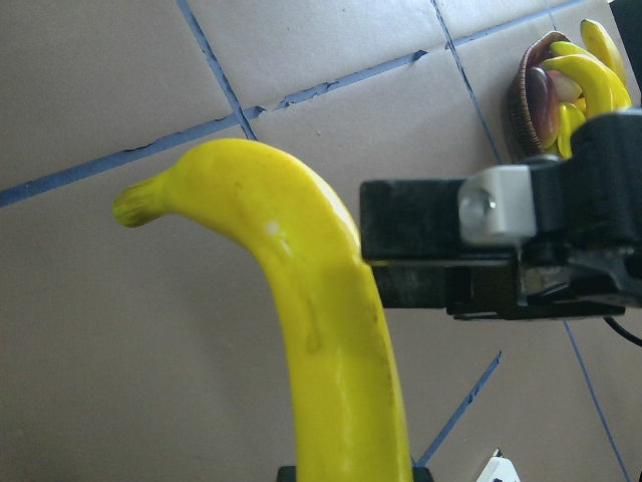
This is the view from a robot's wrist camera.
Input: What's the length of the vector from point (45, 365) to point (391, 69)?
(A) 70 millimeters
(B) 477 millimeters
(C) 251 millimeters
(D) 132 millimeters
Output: B
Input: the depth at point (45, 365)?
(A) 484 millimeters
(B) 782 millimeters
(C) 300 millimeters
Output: C
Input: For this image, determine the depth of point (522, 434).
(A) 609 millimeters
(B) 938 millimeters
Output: A
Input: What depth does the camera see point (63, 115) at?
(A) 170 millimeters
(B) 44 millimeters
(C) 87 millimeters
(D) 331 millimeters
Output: D
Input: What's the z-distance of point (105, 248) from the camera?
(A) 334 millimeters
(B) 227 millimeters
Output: A
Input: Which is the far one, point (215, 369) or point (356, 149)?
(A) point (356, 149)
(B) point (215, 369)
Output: A
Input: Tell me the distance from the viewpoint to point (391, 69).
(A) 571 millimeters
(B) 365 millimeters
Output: A
